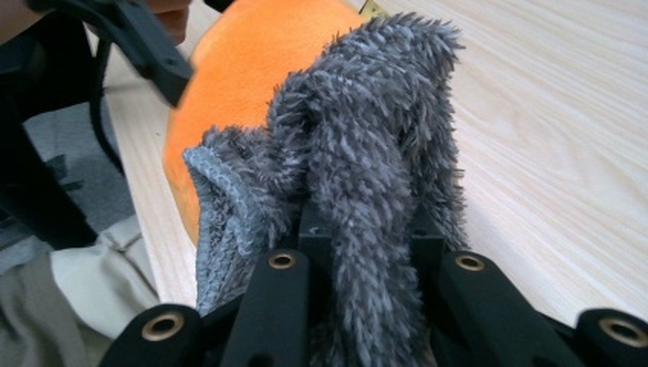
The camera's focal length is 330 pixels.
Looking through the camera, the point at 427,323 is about 3 inches away.
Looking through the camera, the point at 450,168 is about 4 inches away.
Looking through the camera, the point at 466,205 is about 7 inches away.
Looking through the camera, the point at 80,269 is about 12 inches away.
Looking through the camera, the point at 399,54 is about 3 inches away.
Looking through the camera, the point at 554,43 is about 10 inches away.
